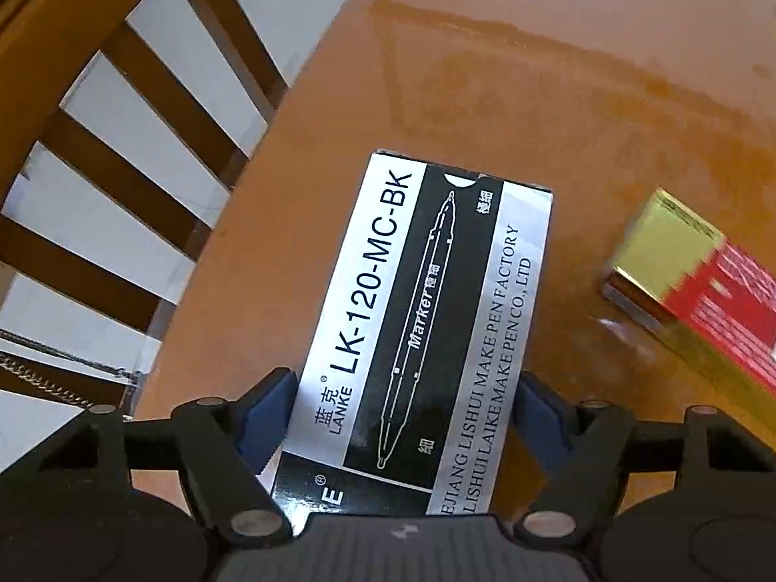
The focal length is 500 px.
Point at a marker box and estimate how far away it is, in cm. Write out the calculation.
Location: (401, 416)
Edge pixels: (315, 334), (515, 385)
Size in pixels = sqrt((515 - 315)^2 + (385 - 334)^2) = 206 px
Actual size ≈ 5.3 cm
Distance = focal length * actual size / size in pixels = 500 * 5.3 / 206 = 12.9 cm
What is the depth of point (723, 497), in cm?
5.5
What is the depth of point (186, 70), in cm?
123.8
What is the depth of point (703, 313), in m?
0.137
